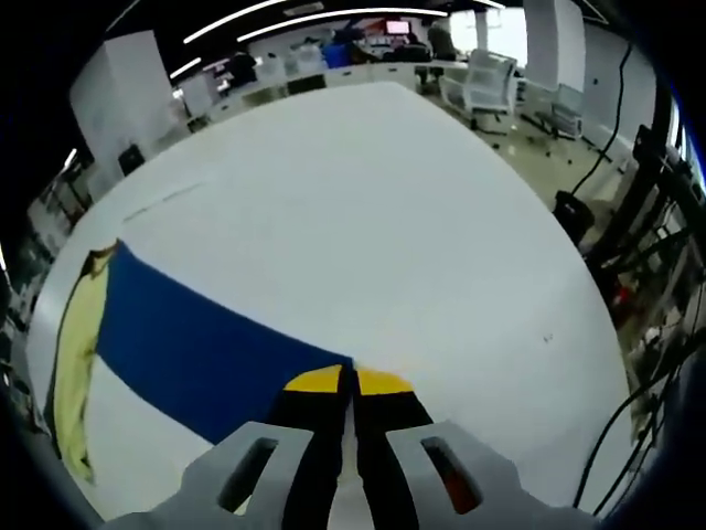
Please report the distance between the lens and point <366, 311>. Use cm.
14.3 centimeters.

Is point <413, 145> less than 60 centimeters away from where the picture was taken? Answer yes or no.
Yes.

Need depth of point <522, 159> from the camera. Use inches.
60.8 inches.

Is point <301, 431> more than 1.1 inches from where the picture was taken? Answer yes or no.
Yes.

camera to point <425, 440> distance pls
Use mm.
53 millimeters.

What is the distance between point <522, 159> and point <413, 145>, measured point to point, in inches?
83.6 inches.

